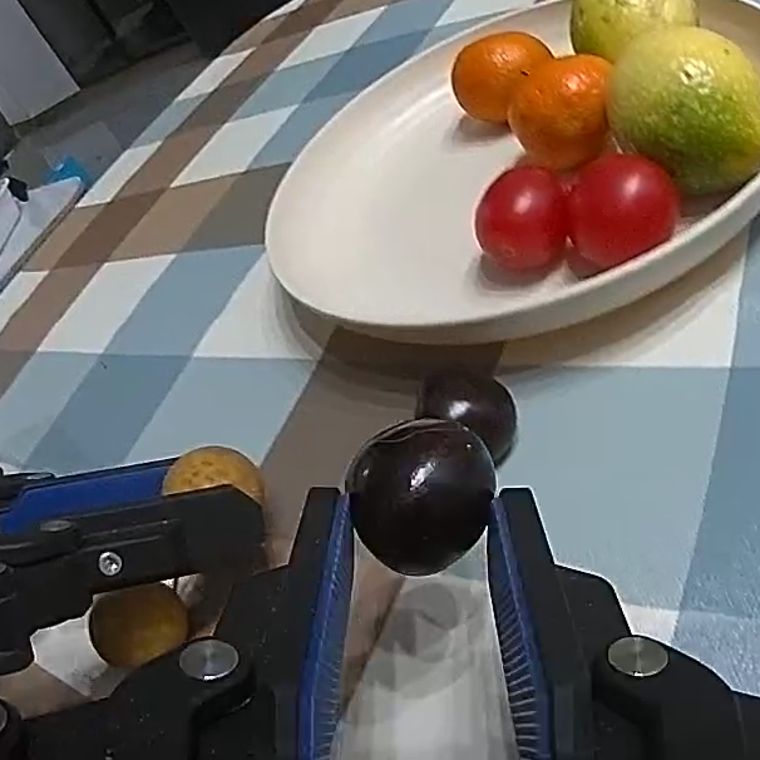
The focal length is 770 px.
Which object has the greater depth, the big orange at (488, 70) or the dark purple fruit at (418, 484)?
The big orange is the more distant one.
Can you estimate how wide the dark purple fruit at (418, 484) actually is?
About 1.0 inches, judging by the image.
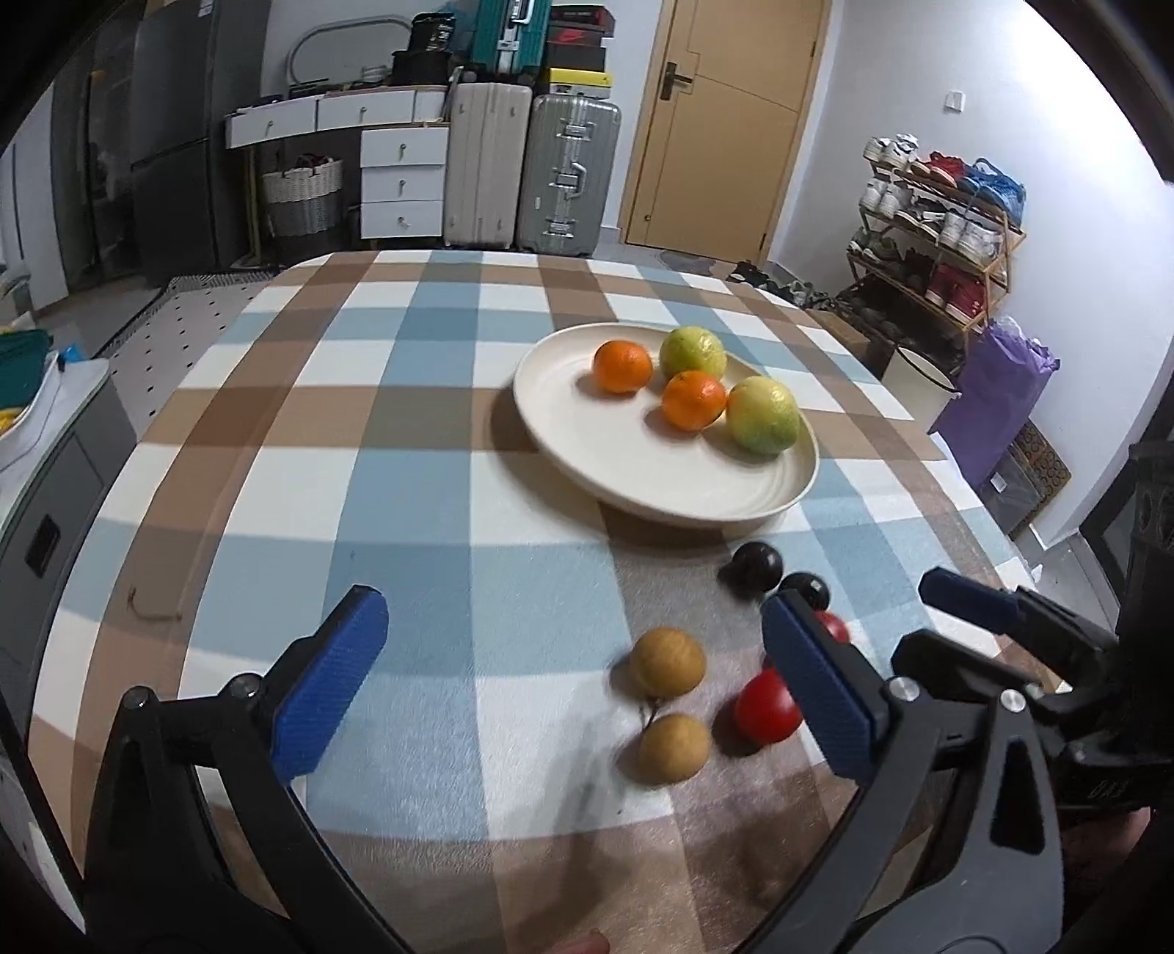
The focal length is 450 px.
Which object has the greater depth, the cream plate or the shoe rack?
The shoe rack is the more distant one.
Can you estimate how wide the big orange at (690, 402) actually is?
About 1.7 inches, judging by the image.
